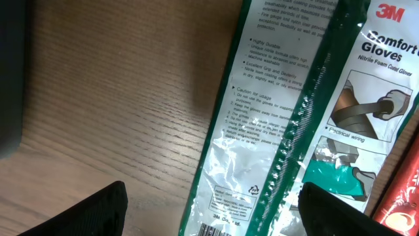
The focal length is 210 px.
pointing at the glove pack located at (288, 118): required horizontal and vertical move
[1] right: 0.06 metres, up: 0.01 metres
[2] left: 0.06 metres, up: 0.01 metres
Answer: 1
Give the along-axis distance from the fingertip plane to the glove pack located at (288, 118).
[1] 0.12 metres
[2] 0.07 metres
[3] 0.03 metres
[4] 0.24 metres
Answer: 2
